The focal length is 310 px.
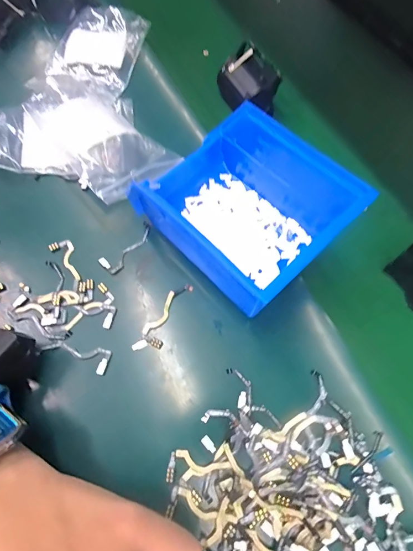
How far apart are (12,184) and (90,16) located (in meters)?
0.262

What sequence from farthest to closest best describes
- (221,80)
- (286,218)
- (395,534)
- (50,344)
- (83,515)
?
(221,80)
(286,218)
(50,344)
(395,534)
(83,515)

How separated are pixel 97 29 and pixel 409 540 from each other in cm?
53.1

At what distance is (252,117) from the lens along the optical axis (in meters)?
0.233

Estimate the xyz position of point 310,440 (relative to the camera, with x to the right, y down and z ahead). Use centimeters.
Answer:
(6.7, 10.5, 20.1)

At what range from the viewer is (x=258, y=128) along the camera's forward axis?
0.239m

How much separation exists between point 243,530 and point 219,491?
2.4cm

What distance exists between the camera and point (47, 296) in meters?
0.248

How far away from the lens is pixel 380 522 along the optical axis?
18.7 centimetres

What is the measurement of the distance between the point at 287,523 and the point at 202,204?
233 mm

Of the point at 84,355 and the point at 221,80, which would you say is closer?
the point at 84,355

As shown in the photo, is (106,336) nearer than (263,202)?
Yes

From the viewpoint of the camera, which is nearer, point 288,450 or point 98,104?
point 288,450

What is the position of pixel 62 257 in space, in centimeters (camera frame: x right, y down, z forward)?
(-12.0, -1.5, 26.3)

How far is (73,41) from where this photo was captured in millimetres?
367

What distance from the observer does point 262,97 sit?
324 mm

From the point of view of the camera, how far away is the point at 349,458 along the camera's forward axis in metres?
0.199

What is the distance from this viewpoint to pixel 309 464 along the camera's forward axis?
0.195 m

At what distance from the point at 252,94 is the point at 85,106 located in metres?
0.163

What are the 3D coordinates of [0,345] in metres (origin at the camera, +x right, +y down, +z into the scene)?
(-0.125, 0.042, 0.192)

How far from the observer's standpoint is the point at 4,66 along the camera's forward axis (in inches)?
15.05

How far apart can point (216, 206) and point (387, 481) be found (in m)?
0.230

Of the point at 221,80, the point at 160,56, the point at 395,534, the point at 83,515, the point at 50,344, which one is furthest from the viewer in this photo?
the point at 160,56
